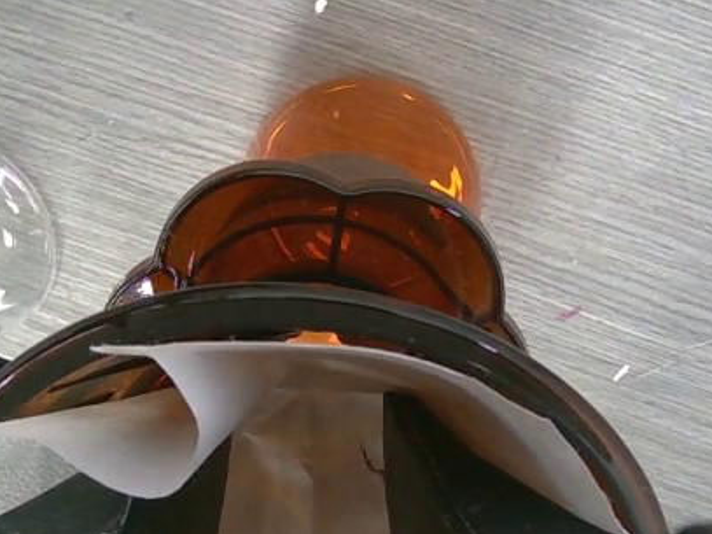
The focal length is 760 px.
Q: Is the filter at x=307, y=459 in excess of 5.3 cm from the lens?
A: yes
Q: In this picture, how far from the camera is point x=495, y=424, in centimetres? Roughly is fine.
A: 9 cm
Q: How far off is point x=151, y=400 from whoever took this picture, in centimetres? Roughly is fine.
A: 9 cm
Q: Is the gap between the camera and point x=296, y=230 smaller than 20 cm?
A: yes
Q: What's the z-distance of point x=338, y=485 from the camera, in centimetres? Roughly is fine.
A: 13 cm
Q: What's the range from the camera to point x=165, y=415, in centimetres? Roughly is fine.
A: 9 cm
